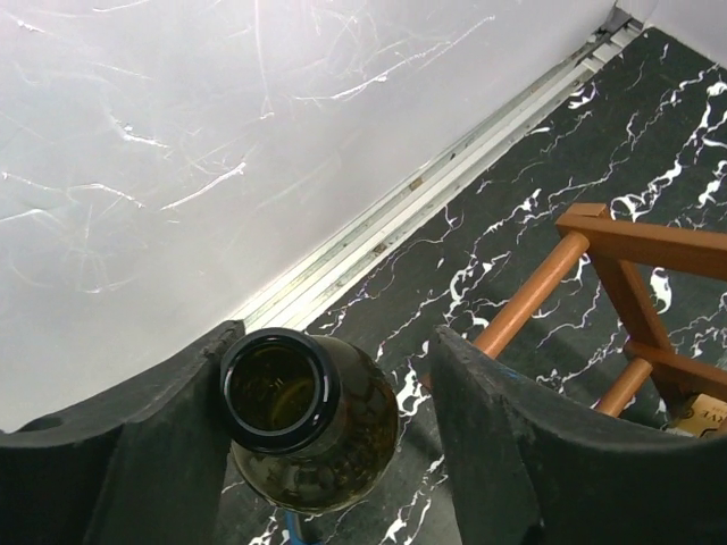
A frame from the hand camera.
**Guess how far point 443,285 is from the lens. Give it in mm. Return JSON.**
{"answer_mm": 421}

**Does point 282,453 appear deeper in the image than point 109,215? Return JSON.**
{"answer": false}

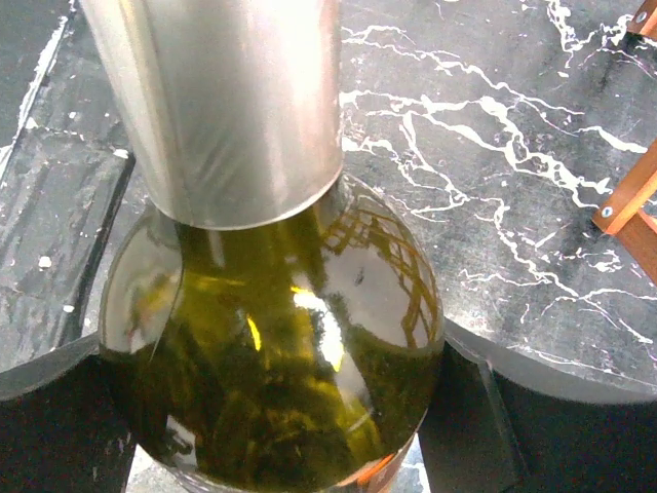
**Guess how far point 270,448 is from the lens. Give it in mm. Return JSON.**
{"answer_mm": 70}

**Does point 648,214 appear deeper in the image than point 285,267? Return JSON.**
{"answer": true}

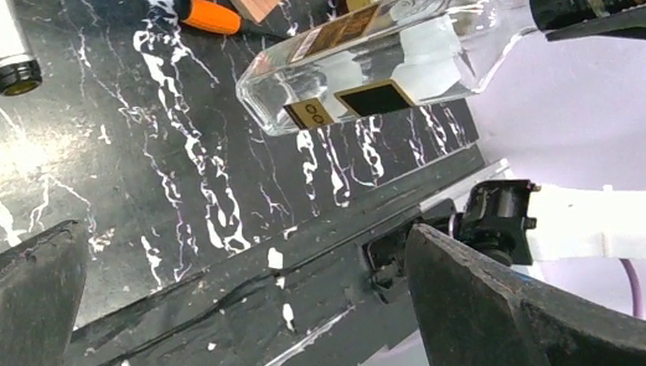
**Guess how far point 387,92 is from the lens. Give it in mm. Return JSON.**
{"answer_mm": 375}

**Does point 263,187 appear deeper in the image than point 45,293? Return JSON.**
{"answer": true}

